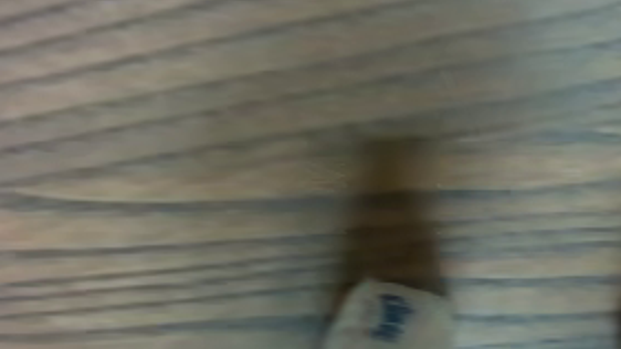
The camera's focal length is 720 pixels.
(1) How long would a straight line from the spot at (x=277, y=193) to the spot at (x=520, y=124) be (cm)?
Solution: 5.9
(2) Checking: how far is the spot at (x=275, y=135) from the spot at (x=87, y=292) (cm)?
Solution: 6.3
(3) Tell me the distance from the viewpoint to the spot at (x=558, y=188). [cm]
Solution: 16.2
(4) What depth does the camera see the spot at (x=87, y=292) at (cm)?
Solution: 18.7
(5) Tell me the distance from the camera to the spot at (x=277, y=193). [cm]
Solution: 17.4
(6) is the spot at (x=51, y=244) nearer to camera compared to the spot at (x=520, y=124)
Solution: No
(7) What's the length of the vector from the spot at (x=558, y=188) to the spot at (x=51, y=244) (cm)?
Solution: 12.3
